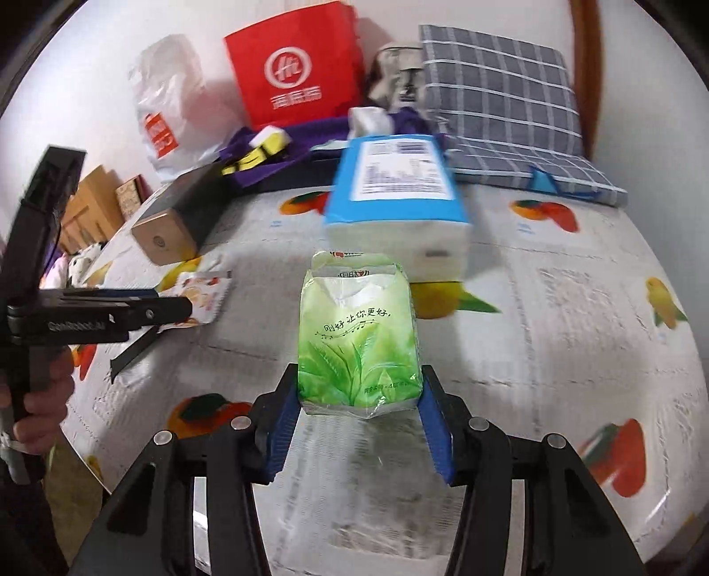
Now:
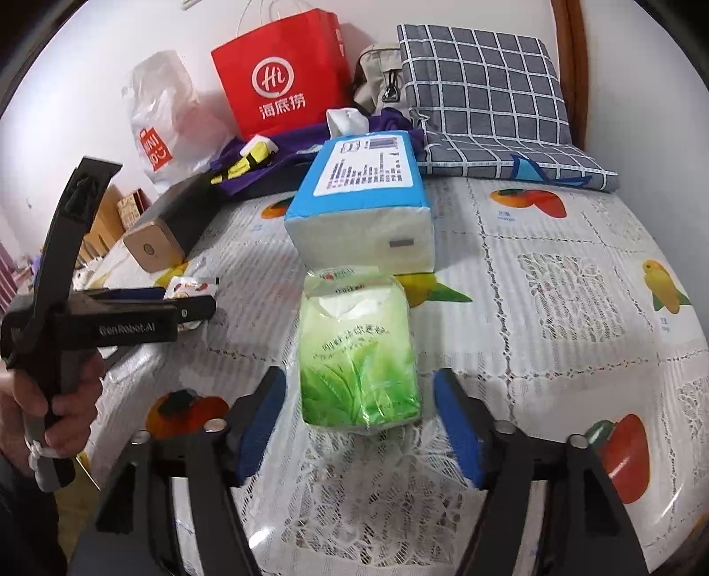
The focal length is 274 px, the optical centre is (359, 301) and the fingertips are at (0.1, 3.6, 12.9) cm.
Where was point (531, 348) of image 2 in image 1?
[550, 358]
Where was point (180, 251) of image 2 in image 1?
[192, 244]
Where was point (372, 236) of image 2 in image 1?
[410, 246]
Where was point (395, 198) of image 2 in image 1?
[435, 210]
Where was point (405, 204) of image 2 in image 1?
[446, 218]
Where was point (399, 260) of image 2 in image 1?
[431, 269]
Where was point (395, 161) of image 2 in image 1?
[429, 170]
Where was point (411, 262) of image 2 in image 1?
[442, 272]
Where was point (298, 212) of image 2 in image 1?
[336, 217]
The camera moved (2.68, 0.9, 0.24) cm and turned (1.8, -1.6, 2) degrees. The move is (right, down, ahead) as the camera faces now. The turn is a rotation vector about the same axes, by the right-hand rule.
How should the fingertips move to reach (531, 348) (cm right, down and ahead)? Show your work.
In image 1: (550, 358)
Lens distortion: too large to triangulate
Estimated depth ≈ 13.0 cm
Right of the camera ≈ 9.6 cm
Down from the camera ≈ 2.6 cm
Offset = (right, down, depth) − fingertips = (9.6, 2.6, 13.0) − (0.1, 3.6, 12.9) = (9.5, -1.0, 0.1) cm
Would the fingertips close on that exact spot? no
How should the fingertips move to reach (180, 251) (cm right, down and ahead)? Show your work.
In image 1: (192, 244)
Lens distortion: too large to triangulate
Estimated depth ≈ 25.4 cm
Right of the camera ≈ -20.0 cm
Down from the camera ≈ -5.6 cm
Offset = (right, down, depth) − fingertips = (-20.0, -5.6, 25.4) − (0.1, 3.6, 12.9) = (-20.1, -9.2, 12.5) cm
Would the fingertips close on that exact spot? no
